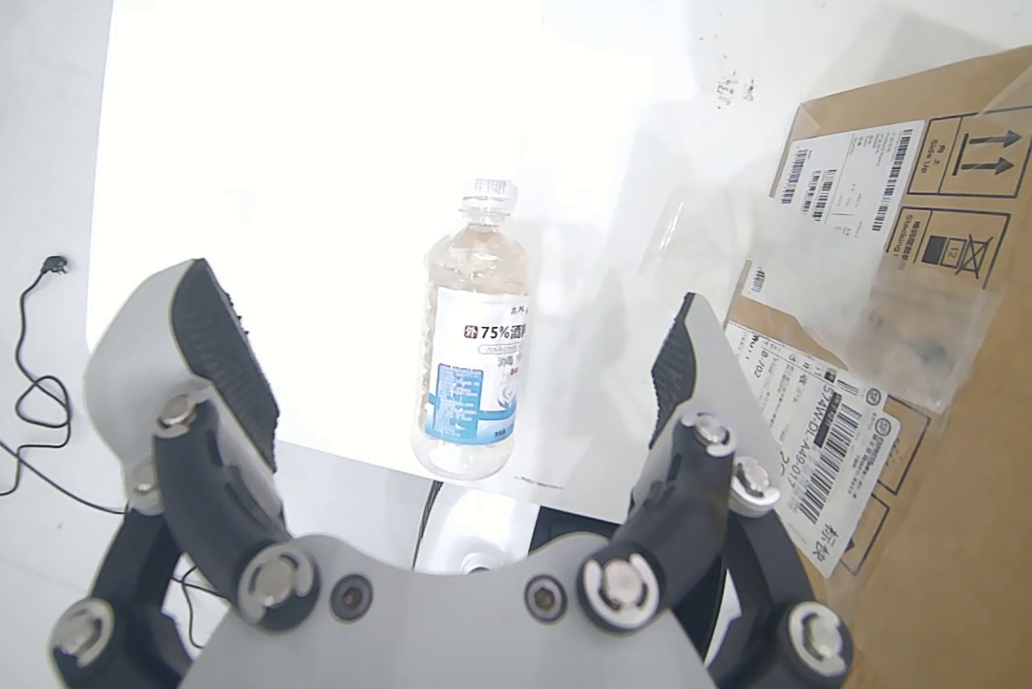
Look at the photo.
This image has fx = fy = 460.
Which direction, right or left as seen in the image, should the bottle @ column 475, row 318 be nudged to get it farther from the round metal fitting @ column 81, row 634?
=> right
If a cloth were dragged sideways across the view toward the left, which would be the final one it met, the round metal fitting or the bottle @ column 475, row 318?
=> the round metal fitting
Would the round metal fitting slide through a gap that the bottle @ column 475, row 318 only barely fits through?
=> yes
